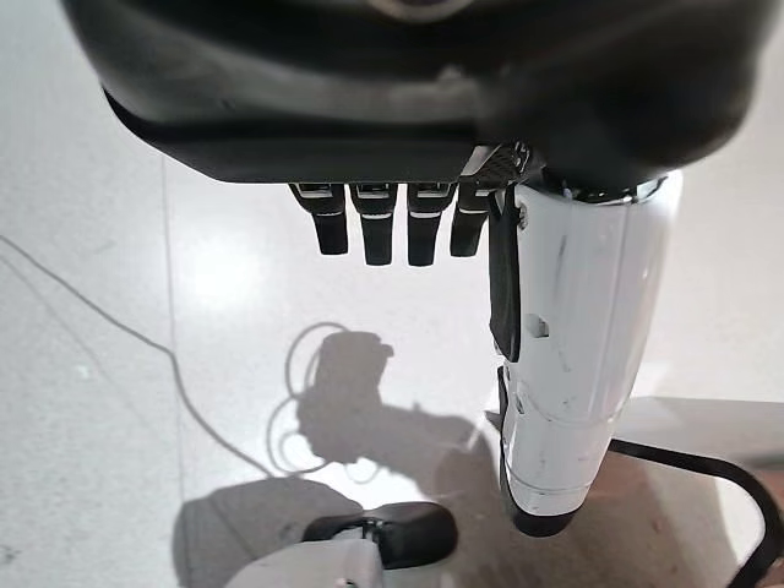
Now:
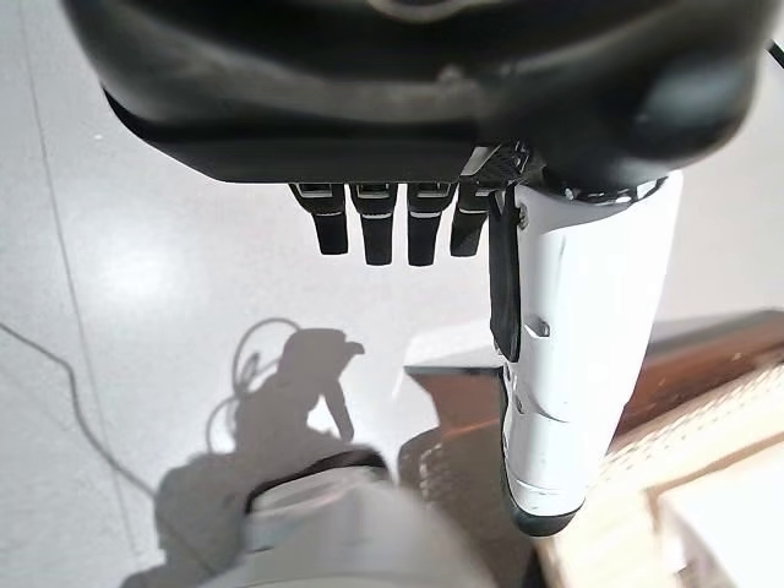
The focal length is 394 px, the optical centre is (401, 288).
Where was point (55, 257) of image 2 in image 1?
[159, 255]
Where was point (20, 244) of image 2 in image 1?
[130, 240]
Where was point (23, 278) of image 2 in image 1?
[129, 272]
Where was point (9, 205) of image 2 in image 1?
[126, 203]
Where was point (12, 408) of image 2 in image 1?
[103, 395]
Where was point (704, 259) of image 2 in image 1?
out of view
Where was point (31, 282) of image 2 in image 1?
[135, 276]
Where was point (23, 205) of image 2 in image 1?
[138, 204]
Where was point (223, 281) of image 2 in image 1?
[307, 292]
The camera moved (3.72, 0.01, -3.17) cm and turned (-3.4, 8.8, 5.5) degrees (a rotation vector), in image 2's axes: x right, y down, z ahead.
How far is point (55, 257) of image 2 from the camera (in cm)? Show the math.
Same point in image 1: (159, 255)
Lens distortion: small
Corrected for the turn = (159, 255) rotated by (3.4, -8.8, -5.5) degrees = (61, 255)
Disparity in x = 61 − 55 = 6 px, too small to triangulate
Depth ≈ 53.6 cm
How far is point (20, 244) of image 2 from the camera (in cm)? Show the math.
Same point in image 1: (130, 240)
Lens distortion: small
Corrected for the turn = (130, 240) rotated by (3.4, -8.8, -5.5) degrees = (21, 241)
Disparity in y = 241 − 244 = -3 px, too small to triangulate
Depth ≈ 52.9 cm
